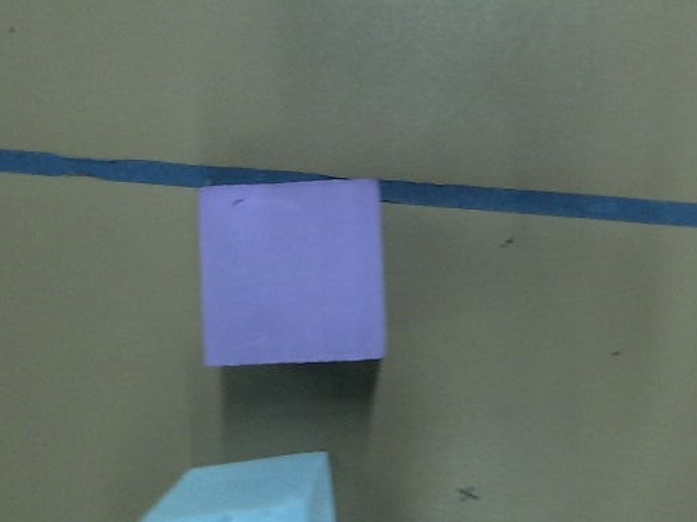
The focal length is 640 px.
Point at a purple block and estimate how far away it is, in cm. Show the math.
Position in the image: (292, 253)
Edges: (202, 276), (382, 268)
Apparent size = √((382 − 202)² + (276 − 268)²) = 180 px
Physical size ≈ 6.1 cm
Distance from the camera = focal length × physical size ÷ apparent size = 640 × 6.1 ÷ 180 = 21.7 cm
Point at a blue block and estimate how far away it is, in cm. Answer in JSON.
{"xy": [257, 517], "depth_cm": 20.4}
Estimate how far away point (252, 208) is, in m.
0.22
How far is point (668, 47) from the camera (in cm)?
27.3
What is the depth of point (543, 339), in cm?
27.2
